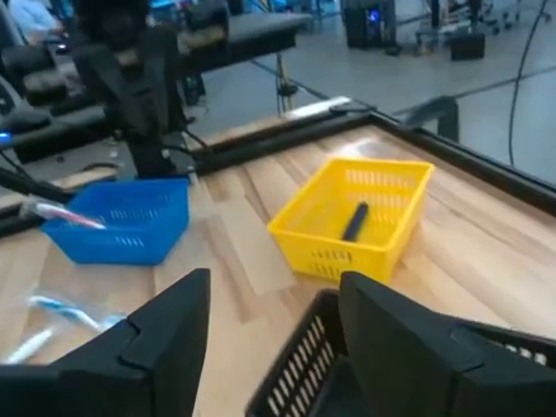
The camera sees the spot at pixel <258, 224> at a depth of 19.3 in.
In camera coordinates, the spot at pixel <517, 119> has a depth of 99.9 in.
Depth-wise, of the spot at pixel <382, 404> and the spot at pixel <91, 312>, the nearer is the spot at pixel <382, 404>.
